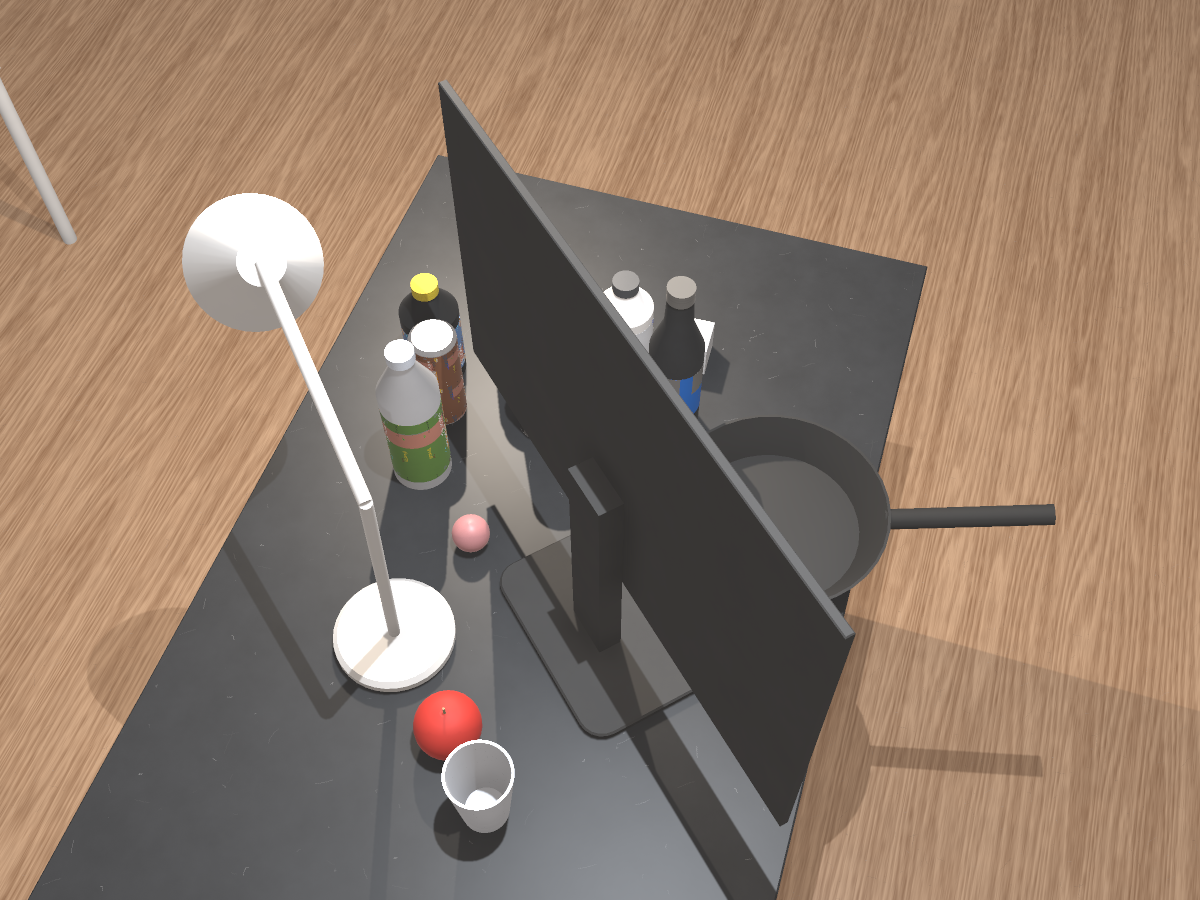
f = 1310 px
Query: What depth would a depth sensor at the camera report for the bottle seen at (x=413, y=419), in metres? No need to be exact. Tell me briefly.
Result: The bottle seen at (x=413, y=419) sits 1.4m from the camera.
Query: whether the monitor seen at (x=635, y=505) is farther from the viewer than the can seen at (x=441, y=363)
Result: no
Query: what depth is the surface at (x=650, y=130) at
(Unit: metres) No need to be exact. Answer in a sentence.
Result: The distance from the camera to the surface at (x=650, y=130) is 2.9m.
Query: Tell me which of the surface at (x=1100, y=867) and the ball seen at (x=470, y=533) is more distant from the lens. Answer in a sentence.
Result: Depth comparison of the surface at (x=1100, y=867) and the ball seen at (x=470, y=533): the farther is the surface at (x=1100, y=867).
Query: Depth difference? the surface at (x=993, y=495) vs. the surface at (x=644, y=865). (Unit: metres) No need to be exact. Answer in a sentence.
Result: The front-to-back separation from the surface at (x=644, y=865) back to the surface at (x=993, y=495) is 1.2m.
Query: camera to the surface at (x=5, y=427) longer than camera to the surface at (x=851, y=505)?
Result: yes
